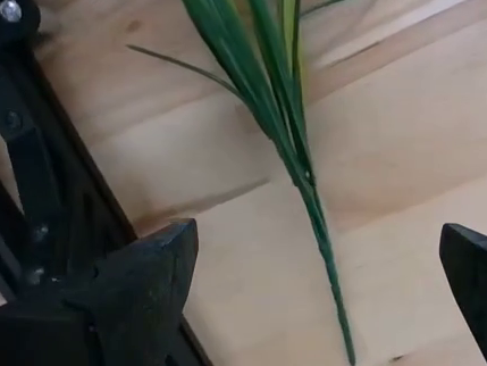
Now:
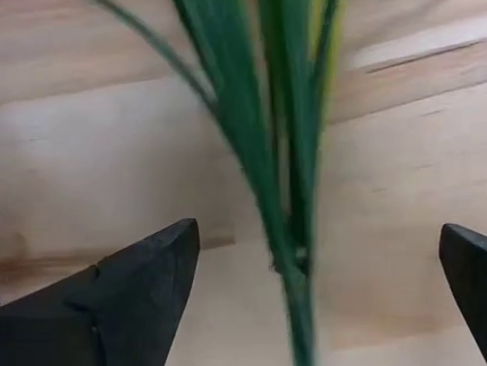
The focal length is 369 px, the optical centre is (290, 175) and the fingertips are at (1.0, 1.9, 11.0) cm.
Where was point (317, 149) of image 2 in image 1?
[306, 118]
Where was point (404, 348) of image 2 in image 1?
[385, 224]
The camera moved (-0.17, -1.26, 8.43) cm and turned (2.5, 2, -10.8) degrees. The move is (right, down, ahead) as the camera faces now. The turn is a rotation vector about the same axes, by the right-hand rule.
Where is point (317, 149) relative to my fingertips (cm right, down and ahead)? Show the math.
Same point in image 1: (306, 118)
Lens distortion: small
Corrected for the turn = (306, 118) rotated by (-2.5, -2, 10.8) degrees = (302, 137)
Disparity in x = 302 − 317 = -15 px
Pixels from centre = 302 − 290 = 12 px
Depth = (focal length × move right − pixels from centre × move ahead) / disparity = (369 × (-0.17) − 12 × 8.43) / (-15) = (-62.73 − 101.16) / (-15) = -163.89 / (-15) = 10.9 cm
Right of the camera = (x − centre x) × depth / focal length = (317 − 290) × 10.9 / 369 = 0.8 cm
Down from the camera = (y − centre y) × depth / focal length = (149 − 175) × 10.9 / 369 = -0.8 cm
From the fingertips = (right, down, depth) − fingertips = (0.8, -0.8, 10.9) − (1.0, 1.9, 11.0) = (-0.2, -2.7, -0.1) cm
Between the fingers? no
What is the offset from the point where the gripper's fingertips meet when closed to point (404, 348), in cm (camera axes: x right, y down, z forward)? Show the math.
Same point in image 1: (385, 224)
Lens distortion: small
Corrected for the turn = (385, 224) rotated by (-2.5, -2, 10.8) degrees = (360, 256)
Disparity in y = 256 − 348 = -92 px
Pixels from centre = 256 − 175 = 81 px
Depth = (focal length × move down − pixels from centre × move ahead) / disparity = (369 × (-1.26) − 81 × 8.43) / (-92) = (-464.94 − 682.83) / (-92) = -1147.77 / (-92) = 12.5 cm
Right of the camera = (x − centre x) × depth / focal length = (404 − 290) × 12.5 / 369 = 3.9 cm
Down from the camera = (y − centre y) × depth / focal length = (348 − 175) × 12.5 / 369 = 5.9 cm
From the fingertips = (right, down, depth) − fingertips = (3.9, 5.9, 12.5) − (1.0, 1.9, 11.0) = (2.9, 4.0, 1.5) cm
Between the fingers? no
